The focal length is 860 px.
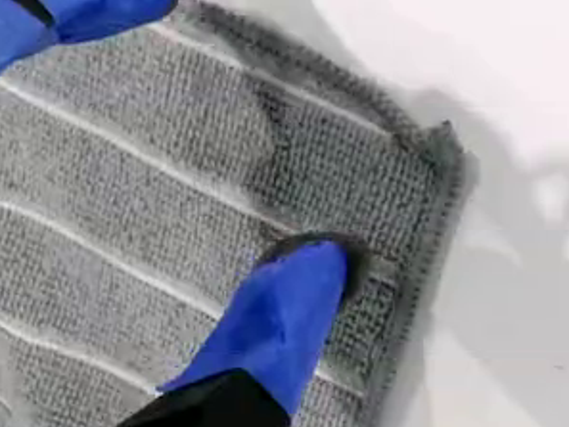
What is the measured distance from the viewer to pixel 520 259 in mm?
145

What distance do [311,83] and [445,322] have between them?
4.8cm

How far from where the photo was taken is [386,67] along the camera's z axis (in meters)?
0.145

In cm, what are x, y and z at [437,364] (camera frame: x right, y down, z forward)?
(2.7, 2.7, 15.4)

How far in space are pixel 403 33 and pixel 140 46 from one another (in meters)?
0.048

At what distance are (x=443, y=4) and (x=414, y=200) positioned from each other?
0.033m

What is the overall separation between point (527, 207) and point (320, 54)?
44mm

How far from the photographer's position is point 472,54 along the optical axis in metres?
0.140

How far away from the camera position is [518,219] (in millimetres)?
143

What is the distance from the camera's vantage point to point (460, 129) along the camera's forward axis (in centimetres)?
14.4

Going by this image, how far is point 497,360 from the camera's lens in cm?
15.1

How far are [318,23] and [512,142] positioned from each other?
39mm

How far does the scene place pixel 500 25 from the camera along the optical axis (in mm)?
137

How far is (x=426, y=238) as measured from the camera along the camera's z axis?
14.9 cm

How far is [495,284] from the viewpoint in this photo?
148 millimetres

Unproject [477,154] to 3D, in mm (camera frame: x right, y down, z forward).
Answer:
(33, -10, 144)

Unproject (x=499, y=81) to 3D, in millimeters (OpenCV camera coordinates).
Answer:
(35, -22, 139)
